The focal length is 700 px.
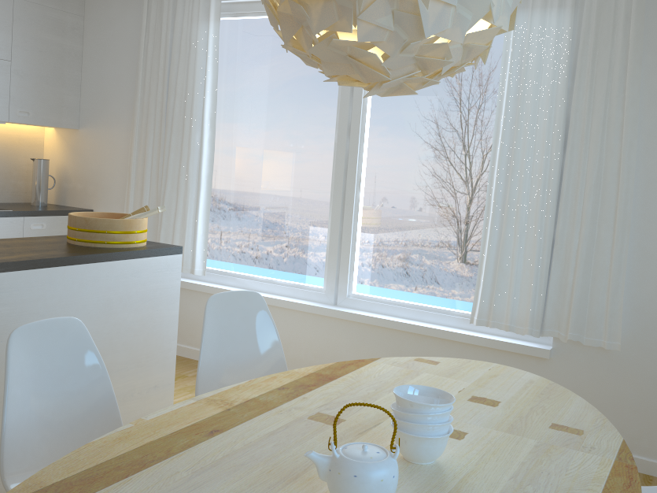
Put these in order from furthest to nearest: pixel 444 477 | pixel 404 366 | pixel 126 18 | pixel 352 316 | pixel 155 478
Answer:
pixel 126 18 → pixel 352 316 → pixel 404 366 → pixel 444 477 → pixel 155 478

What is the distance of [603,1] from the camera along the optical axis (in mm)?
3402

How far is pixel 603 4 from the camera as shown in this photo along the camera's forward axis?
134 inches

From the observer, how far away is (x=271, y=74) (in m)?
4.59

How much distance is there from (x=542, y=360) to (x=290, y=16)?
110 inches

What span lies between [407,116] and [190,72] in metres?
1.57

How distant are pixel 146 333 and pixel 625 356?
240 centimetres

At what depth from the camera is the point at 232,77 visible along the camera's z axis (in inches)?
187

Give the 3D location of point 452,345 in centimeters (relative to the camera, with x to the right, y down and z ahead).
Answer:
(71, 56, 398)

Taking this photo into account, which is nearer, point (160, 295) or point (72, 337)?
point (72, 337)

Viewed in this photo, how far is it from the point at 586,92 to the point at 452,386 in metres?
1.92

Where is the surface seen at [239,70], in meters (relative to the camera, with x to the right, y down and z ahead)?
(-0.60, -1.20, 4.72)

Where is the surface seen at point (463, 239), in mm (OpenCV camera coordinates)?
(782, -44, 4002)

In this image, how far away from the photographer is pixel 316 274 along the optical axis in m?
4.51

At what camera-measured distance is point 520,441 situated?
185 centimetres

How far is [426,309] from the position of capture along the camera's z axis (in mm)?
4131

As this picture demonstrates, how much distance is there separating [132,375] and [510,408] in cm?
197

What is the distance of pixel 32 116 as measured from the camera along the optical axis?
502cm

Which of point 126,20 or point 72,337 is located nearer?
point 72,337

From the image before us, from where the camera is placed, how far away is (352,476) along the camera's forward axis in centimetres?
138

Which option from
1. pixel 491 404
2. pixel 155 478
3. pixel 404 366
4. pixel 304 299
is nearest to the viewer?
pixel 155 478

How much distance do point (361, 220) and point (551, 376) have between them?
4.73ft

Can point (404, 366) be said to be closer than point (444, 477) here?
No
